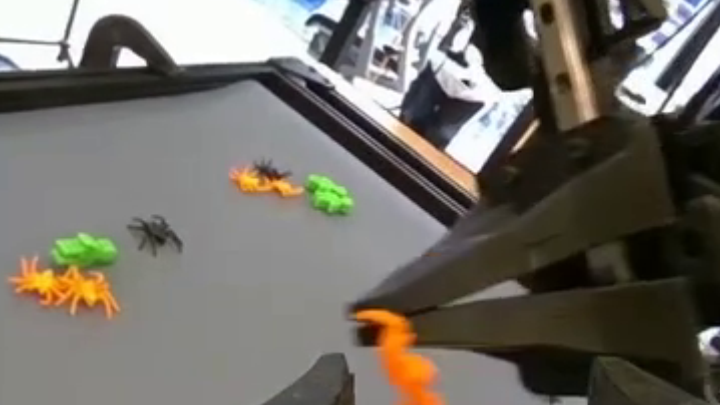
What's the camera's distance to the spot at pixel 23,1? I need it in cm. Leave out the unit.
238
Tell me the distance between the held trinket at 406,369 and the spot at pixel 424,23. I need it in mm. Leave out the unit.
2742
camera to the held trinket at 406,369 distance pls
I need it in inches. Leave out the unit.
5
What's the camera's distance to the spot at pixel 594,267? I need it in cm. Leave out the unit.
16
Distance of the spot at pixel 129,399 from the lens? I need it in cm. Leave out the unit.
30
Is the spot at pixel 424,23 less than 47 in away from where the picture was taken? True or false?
False
